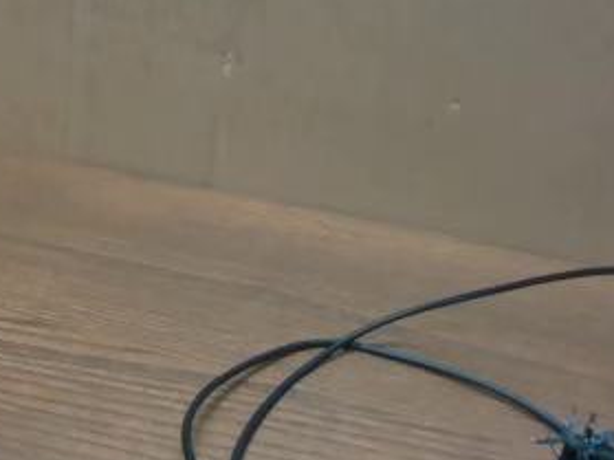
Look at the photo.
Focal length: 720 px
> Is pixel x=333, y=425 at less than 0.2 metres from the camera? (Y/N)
N
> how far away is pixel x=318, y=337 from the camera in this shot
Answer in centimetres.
47.2 centimetres
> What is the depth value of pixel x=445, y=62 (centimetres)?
59.1 centimetres
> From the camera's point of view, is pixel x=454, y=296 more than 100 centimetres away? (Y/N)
N
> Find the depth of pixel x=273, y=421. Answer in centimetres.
39.2 centimetres
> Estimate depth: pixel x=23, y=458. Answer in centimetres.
33.2 centimetres
